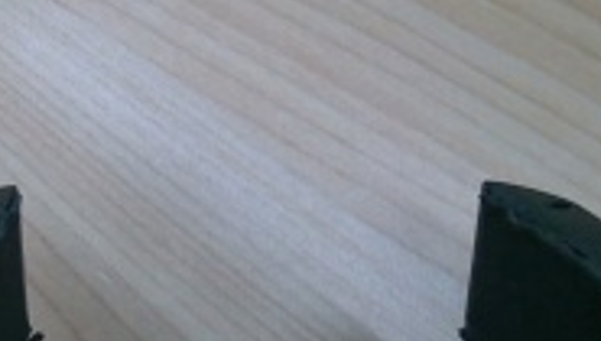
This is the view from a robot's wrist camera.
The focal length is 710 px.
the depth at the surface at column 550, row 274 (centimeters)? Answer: Roughly 8 centimeters
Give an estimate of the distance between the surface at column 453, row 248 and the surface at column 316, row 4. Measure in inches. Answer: Roughly 2 inches
